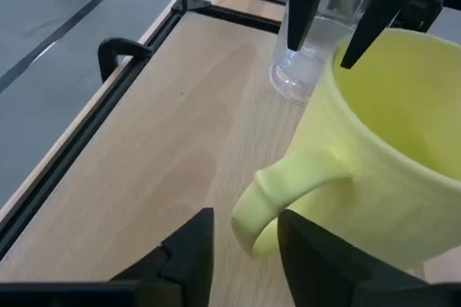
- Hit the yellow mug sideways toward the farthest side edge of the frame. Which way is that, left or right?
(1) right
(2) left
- (2) left
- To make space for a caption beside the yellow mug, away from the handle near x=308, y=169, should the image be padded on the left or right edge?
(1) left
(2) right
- (2) right
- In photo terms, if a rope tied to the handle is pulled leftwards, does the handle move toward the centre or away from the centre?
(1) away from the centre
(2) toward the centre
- (2) toward the centre
